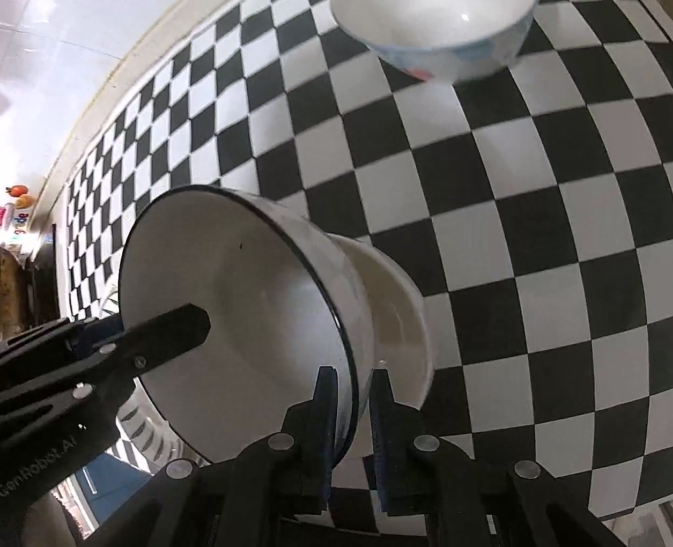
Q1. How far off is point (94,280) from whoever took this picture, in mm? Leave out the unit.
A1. 398

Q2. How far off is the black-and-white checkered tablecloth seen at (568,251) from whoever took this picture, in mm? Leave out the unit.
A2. 143

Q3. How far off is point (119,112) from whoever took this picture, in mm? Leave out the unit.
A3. 377

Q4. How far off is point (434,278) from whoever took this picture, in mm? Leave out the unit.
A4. 179

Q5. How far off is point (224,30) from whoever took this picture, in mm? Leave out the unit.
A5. 270

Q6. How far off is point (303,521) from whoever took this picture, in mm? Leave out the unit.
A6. 222

